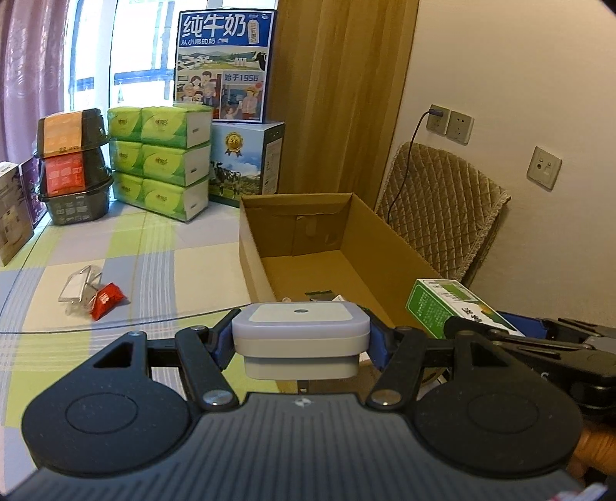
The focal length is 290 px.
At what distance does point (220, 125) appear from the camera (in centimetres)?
59.1

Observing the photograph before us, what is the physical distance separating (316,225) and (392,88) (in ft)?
2.15

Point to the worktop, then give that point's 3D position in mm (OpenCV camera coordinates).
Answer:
(184, 269), at (-210, 43, 482)

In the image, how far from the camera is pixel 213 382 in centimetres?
6.6

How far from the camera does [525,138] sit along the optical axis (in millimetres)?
538

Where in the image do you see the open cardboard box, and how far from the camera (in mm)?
(400, 246), 412 mm

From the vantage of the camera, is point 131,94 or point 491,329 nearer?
point 491,329

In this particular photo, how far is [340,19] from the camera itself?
2.093 ft

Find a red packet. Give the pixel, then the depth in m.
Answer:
(107, 301), 0.363 m

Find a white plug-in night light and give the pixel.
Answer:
(300, 339)

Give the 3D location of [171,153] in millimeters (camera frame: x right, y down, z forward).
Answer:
(-269, -188, 523)

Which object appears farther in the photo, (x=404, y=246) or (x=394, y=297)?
(x=394, y=297)

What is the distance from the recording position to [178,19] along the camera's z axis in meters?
0.45

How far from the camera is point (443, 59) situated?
2.271 ft

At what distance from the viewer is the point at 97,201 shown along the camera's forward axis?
0.54 meters

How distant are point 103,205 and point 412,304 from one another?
26.46 inches

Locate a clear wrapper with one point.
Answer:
[77,287]

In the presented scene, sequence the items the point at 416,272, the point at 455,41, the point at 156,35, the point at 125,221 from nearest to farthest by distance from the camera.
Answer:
the point at 416,272 → the point at 125,221 → the point at 455,41 → the point at 156,35

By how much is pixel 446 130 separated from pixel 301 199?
1.932 feet

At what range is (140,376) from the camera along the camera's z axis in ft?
0.20

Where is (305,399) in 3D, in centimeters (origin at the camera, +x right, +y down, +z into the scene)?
(0.1, 3.6, 6.0)

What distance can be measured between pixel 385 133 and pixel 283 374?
99.0cm
